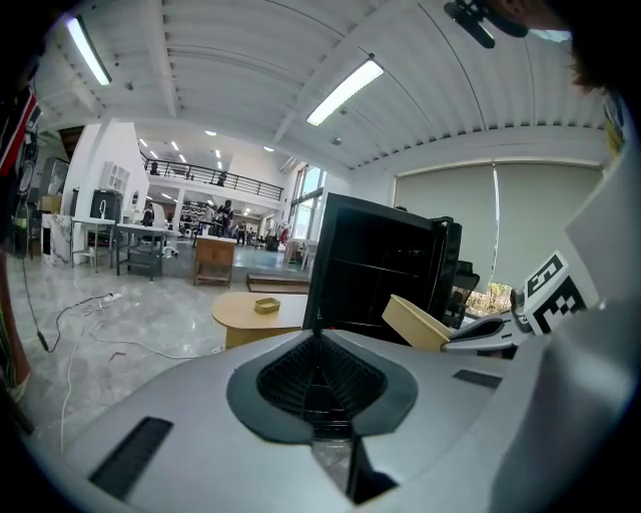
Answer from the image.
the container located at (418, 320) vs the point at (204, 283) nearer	The container located at (418, 320).
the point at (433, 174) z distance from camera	1.97 m.
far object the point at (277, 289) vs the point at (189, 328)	The point at (277, 289).
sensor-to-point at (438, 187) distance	1.91 m.
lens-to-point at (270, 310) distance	0.88 m.
